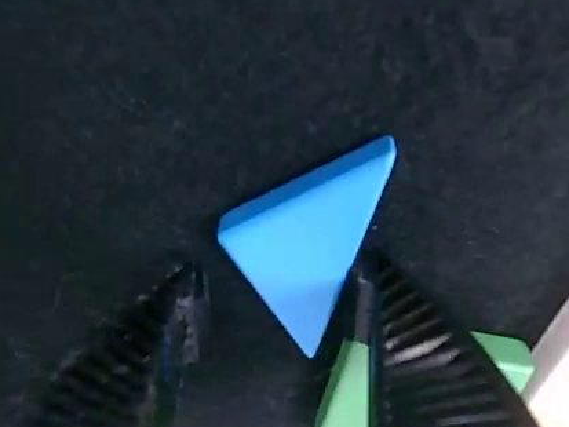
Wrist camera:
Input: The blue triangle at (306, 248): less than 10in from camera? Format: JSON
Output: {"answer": true}
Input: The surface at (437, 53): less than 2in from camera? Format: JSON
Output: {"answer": false}
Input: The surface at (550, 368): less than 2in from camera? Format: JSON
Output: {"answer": false}
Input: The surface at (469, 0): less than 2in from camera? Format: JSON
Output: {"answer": false}
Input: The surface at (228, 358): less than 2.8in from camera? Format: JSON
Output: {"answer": false}
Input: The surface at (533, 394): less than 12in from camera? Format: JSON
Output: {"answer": true}
